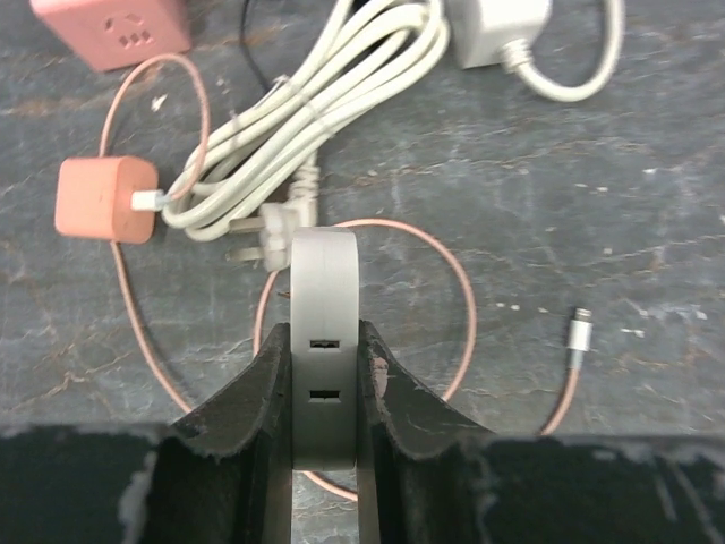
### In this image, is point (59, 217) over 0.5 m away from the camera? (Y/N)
N.

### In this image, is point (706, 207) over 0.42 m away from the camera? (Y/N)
N.

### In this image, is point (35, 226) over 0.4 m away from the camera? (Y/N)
N.

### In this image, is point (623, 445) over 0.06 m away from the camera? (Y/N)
N.

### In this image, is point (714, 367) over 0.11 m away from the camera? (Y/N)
Y.

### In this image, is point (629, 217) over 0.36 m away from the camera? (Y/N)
N.

